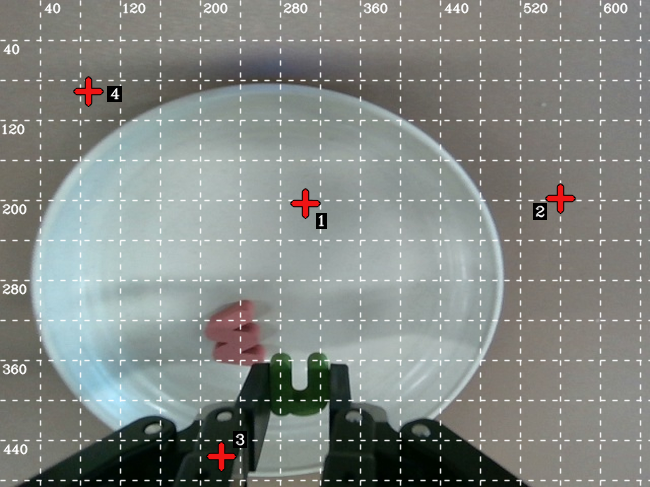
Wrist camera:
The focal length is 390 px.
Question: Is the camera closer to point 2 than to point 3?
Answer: No.

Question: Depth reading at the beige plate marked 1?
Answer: About 172 mm from the camera.

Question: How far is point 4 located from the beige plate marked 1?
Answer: Estimated: 95 mm.

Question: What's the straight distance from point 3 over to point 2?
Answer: That's roughly 182 mm.

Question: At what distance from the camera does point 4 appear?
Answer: Looks like 149 mm.

